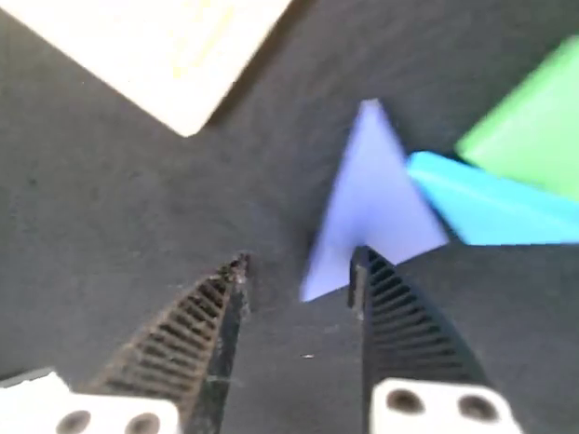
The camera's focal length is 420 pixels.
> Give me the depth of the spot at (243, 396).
0.182m.
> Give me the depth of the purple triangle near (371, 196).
0.127m.
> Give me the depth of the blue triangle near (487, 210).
0.120m.
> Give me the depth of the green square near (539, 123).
0.109m.
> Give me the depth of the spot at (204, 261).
0.144m.
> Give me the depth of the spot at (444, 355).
0.090m.
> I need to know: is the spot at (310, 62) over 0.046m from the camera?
Yes.
